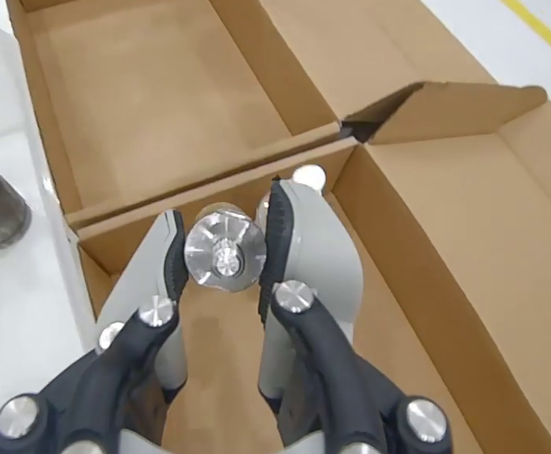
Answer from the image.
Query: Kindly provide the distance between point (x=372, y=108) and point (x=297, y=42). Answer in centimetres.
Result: ~10.1 centimetres
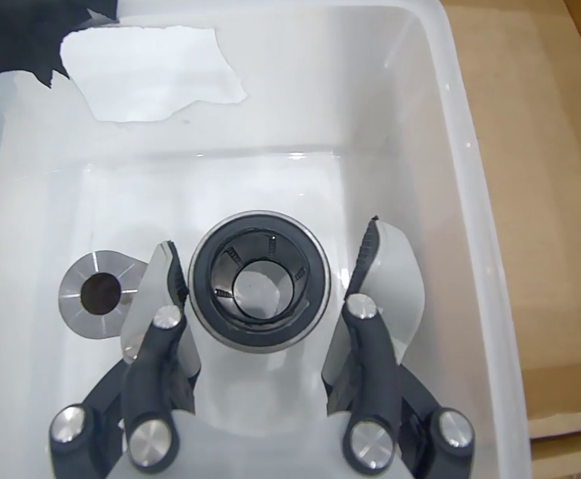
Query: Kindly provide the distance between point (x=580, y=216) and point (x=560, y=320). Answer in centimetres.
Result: ~7.2 centimetres
